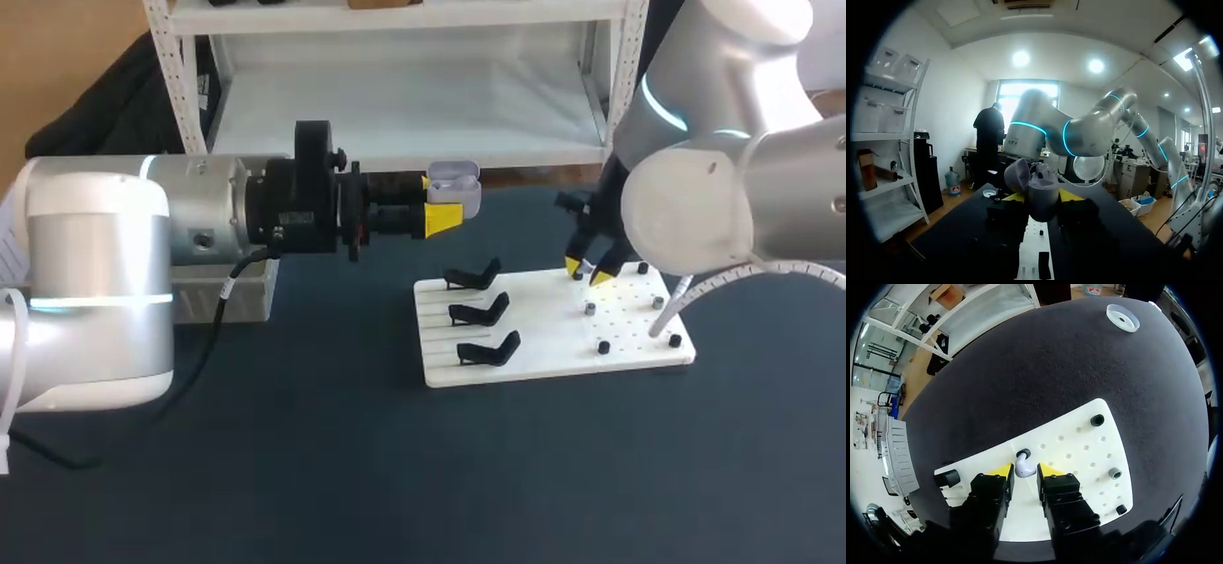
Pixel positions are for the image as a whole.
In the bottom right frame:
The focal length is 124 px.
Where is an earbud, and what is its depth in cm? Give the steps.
Pixel: (1023, 464)
Edges: (1015, 458), (1030, 476)
Apparent size = √((1030 - 1015)² + (476 - 458)²) = 23 px
True size ≈ 2.0 cm
Distance = focal length × true size / apparent size = 124 × 2.0 / 23 = 10.8 cm
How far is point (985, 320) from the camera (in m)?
0.937
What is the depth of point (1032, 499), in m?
0.124
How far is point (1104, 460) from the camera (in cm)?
10.8
